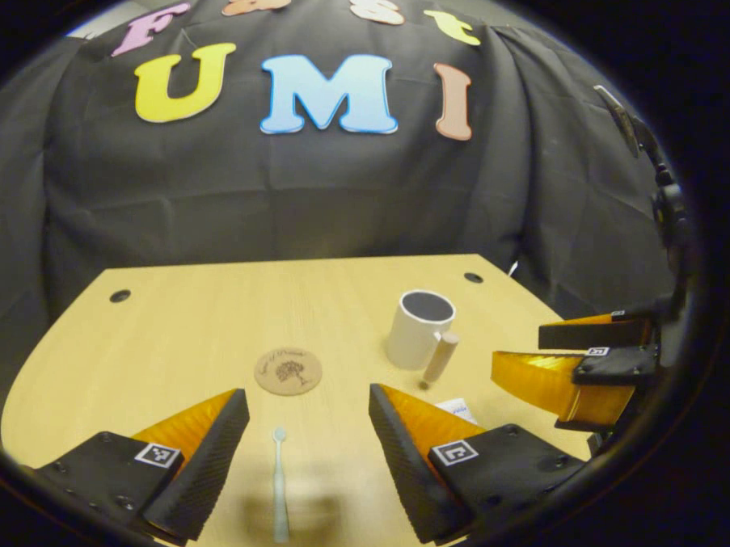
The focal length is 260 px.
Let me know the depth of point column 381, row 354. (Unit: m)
0.390 metres

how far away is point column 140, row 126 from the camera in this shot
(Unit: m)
0.456 metres

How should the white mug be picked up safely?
Grip it firmly by the handle or around its body and keep it upright in case there's liquid inside.

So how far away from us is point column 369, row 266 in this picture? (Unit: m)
0.709 metres

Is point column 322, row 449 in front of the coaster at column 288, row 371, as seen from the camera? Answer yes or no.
Yes

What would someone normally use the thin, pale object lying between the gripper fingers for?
Brushing teeth

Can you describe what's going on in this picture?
A wide-angle view looks over a light wooden table with a few everyday items on it, including a white mug, a round coaster and a pale toothbrush. Black gripper fingers with orange parts reach in from the bottom and the right. Behind the table hangs a dark cloth decorated with big colourful letters.

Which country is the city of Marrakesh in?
Morocco

